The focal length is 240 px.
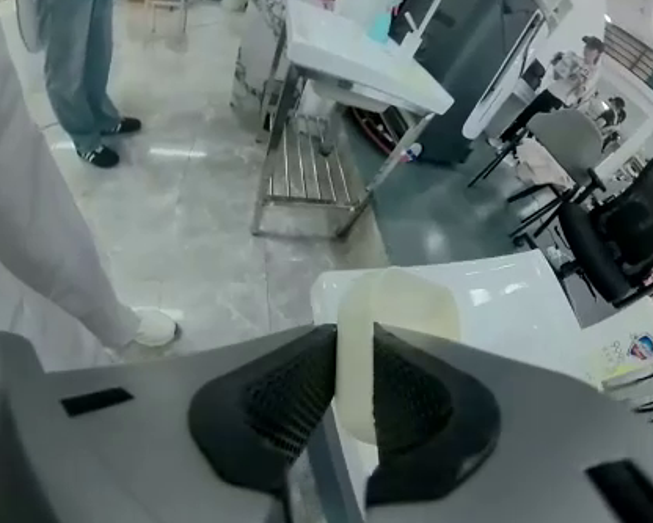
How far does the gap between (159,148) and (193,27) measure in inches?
76.37

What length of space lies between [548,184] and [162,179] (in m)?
2.010

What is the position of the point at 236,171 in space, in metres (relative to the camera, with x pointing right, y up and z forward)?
(-0.471, 0.439, 1.122)

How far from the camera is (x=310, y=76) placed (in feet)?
1.423

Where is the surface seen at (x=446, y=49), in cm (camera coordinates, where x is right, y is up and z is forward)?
(49.2, 86.1, 65.2)

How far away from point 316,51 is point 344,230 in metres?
0.786

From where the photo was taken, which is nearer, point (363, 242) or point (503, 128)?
point (363, 242)

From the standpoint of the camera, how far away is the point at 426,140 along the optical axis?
105.1cm

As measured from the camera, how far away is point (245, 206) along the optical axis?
3.507 feet

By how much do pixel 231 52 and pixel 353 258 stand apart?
2.128 meters

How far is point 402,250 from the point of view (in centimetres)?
87.3

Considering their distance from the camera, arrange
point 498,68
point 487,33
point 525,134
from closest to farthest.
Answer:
point 487,33 → point 498,68 → point 525,134

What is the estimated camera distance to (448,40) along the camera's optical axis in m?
0.622

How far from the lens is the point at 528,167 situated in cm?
96.5

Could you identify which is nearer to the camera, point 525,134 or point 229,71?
point 525,134

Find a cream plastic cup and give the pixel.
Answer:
(391, 310)

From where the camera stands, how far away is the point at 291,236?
1089mm

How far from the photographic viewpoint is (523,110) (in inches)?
67.37
